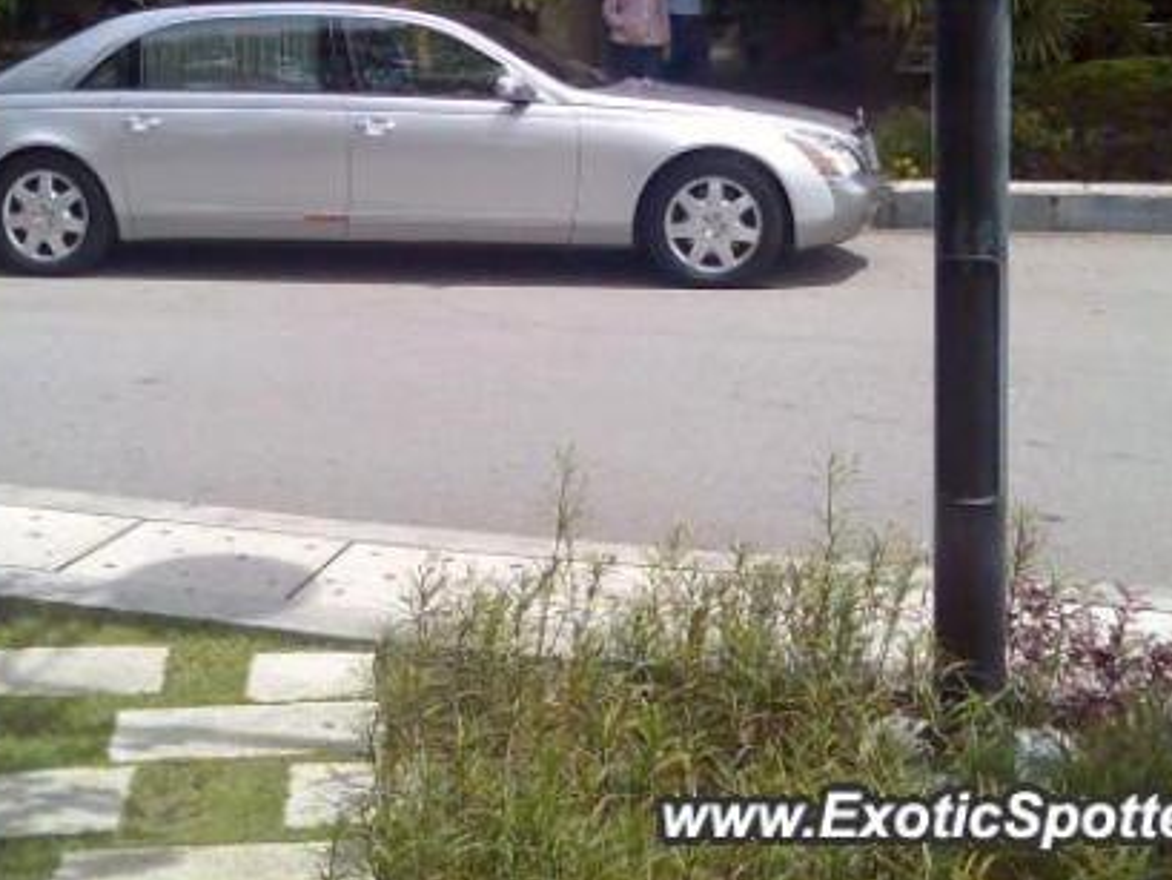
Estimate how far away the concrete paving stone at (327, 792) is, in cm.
356.8
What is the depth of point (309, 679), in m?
4.16
